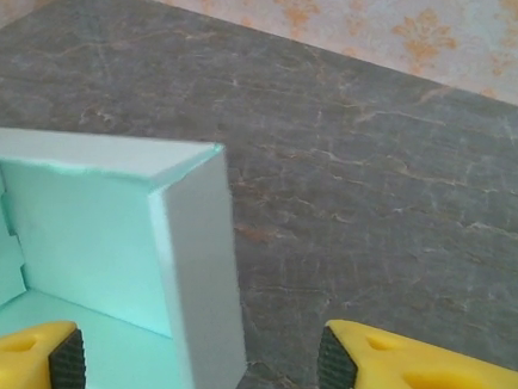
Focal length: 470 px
The off-center distance of the paper box located at (112, 241) from the gripper centerline is four centimetres to the left.
Counting only the direction the gripper points, the paper box located at (112, 241) is ahead of the jaw tips by eleven centimetres.
